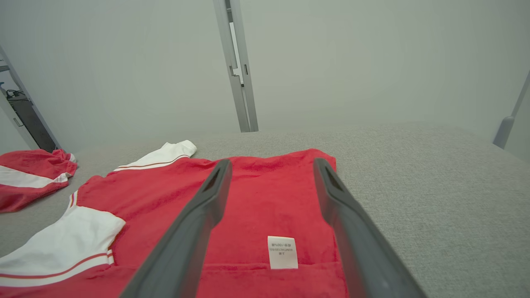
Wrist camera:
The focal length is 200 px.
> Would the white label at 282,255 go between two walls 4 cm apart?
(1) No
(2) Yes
(2) Yes
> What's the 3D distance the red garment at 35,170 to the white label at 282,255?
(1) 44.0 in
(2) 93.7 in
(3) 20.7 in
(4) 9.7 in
(3) 20.7 in
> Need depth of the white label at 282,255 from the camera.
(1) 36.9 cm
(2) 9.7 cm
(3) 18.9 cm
(3) 18.9 cm
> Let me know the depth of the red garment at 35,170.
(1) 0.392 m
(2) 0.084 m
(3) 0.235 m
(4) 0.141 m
(1) 0.392 m
